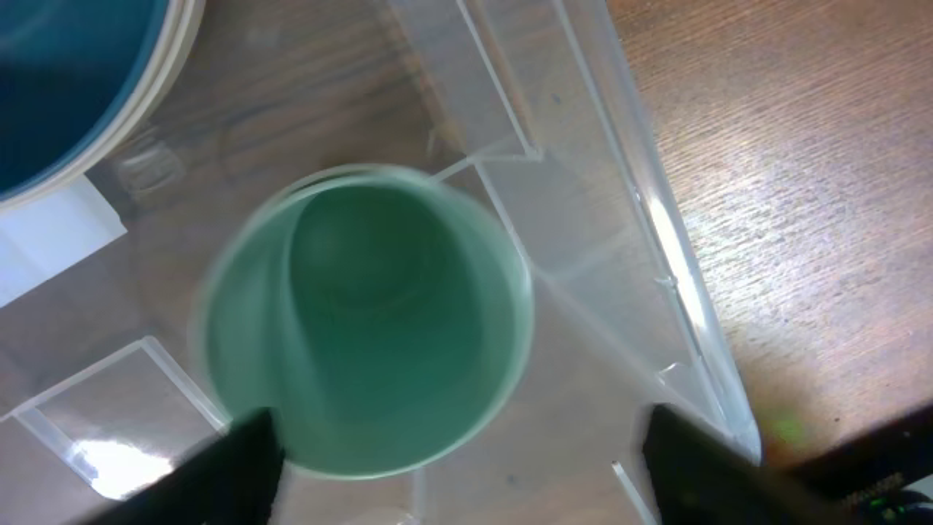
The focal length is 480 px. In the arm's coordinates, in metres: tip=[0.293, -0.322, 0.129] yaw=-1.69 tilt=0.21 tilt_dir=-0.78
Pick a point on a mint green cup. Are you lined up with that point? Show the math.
Mint green cup: at (400, 290)
Going straight down, the gripper lands at: (429, 260)
Error right in the image: about -0.013 m
Error up in the image: about -0.015 m
Image right, in the arm's axes = (cos(yaw), sin(yaw)) = (cos(-1.69), sin(-1.69)) = (-0.119, -0.993)
Image up, in the arm's axes = (-sin(yaw), cos(yaw)) = (0.993, -0.119)
Move = error right * image right + error up * image up = -0.013 * (-0.119, -0.993) + (-0.015) * (0.993, -0.119) = (-0.013, 0.015) m
New position = tip + move = (0.293, -0.322) + (-0.013, 0.015) = (0.280, -0.307) m
Distance to move = sqrt((-0.013)^2 + 0.015^2) = 0.01985 m
Lined up (within 0.02 m)? 0.01985 < 0.02, so yes
